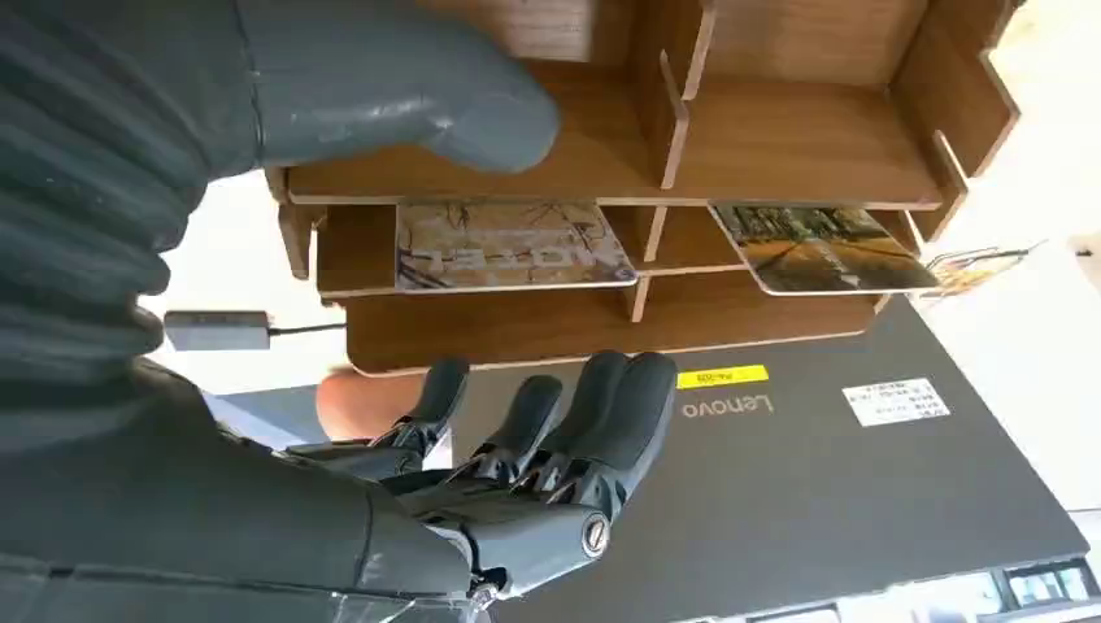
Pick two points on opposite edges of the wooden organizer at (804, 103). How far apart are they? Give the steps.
Actual size ~ 20.7 cm
Opposite edges: (277, 195), (998, 144)
Size in pixels = sqrt((998 - 277)**2 + (195 - 144)**2) = 723 px
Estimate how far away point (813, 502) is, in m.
0.334
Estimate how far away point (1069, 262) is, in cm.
50.4
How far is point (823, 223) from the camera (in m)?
0.167
